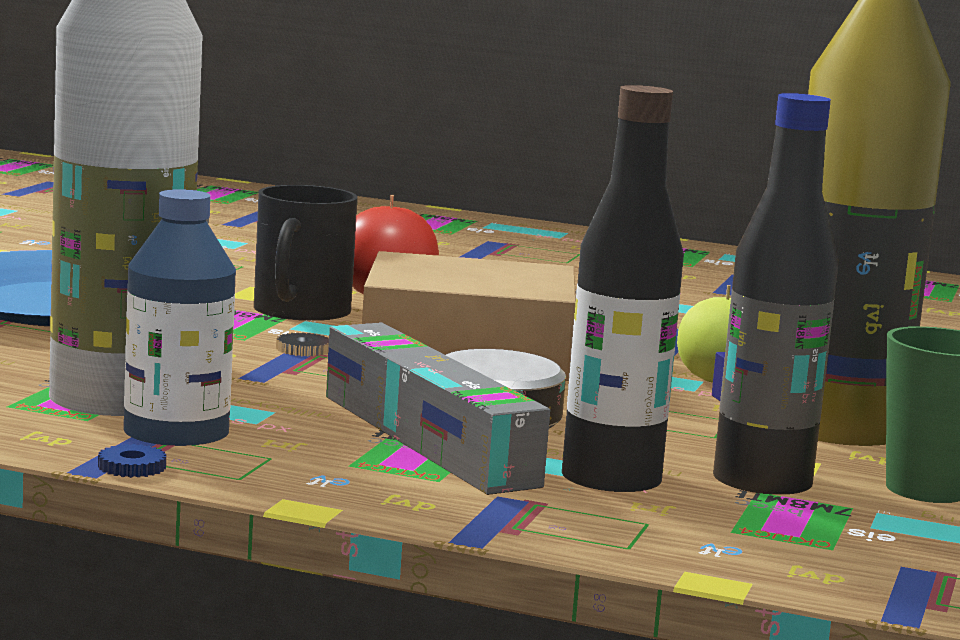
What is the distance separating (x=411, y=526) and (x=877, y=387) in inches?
14.16

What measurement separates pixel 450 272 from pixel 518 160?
0.531 meters

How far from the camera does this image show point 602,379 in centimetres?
115.5

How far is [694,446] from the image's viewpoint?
1.267m

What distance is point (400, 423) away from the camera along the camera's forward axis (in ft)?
4.029

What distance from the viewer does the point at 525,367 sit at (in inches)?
50.72

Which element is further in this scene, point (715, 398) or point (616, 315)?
point (715, 398)

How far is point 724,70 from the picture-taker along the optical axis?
6.154 ft

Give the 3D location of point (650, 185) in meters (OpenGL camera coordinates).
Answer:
(0.097, 0.076, -1.140)

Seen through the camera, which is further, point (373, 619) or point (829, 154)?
point (373, 619)

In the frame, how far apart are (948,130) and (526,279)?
0.567 metres

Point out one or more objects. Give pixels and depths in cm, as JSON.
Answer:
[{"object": "gear", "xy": [132, 460], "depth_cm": 113.8}, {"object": "mug", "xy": [305, 252], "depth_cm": 149.6}]

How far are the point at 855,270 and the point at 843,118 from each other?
0.096 m

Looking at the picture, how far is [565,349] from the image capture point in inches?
54.70

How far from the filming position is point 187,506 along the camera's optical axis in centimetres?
110.4

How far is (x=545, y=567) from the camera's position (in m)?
1.045

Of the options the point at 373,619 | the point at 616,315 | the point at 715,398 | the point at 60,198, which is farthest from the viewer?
the point at 373,619

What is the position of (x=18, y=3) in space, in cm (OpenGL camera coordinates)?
(-48.0, 32.9, -209.3)
